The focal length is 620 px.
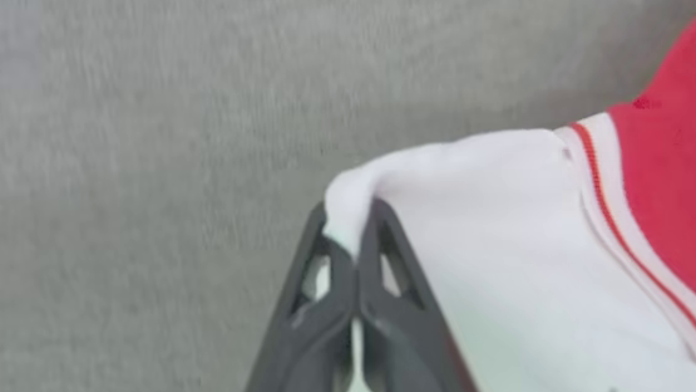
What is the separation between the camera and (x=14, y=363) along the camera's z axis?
0.728 feet

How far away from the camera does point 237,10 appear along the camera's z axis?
23.2 cm

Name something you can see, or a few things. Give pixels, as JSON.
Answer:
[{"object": "white sleeve", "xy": [538, 317]}]

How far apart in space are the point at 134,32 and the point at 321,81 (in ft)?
0.254

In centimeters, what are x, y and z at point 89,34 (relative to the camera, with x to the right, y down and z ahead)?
(-10.1, -6.3, 23.8)

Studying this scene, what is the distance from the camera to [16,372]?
221mm

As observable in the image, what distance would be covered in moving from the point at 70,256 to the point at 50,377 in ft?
0.133

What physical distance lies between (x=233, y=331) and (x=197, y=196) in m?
0.048

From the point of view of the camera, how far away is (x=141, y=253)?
0.221m

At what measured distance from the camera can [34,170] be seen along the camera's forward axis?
231mm

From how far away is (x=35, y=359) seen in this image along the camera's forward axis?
22.1 cm

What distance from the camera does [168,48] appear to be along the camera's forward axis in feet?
0.762

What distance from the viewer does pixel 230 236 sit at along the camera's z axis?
0.218m

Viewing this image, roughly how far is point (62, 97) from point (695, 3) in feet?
0.781

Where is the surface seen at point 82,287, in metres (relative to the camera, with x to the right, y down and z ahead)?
(-0.093, 0.031, 0.222)
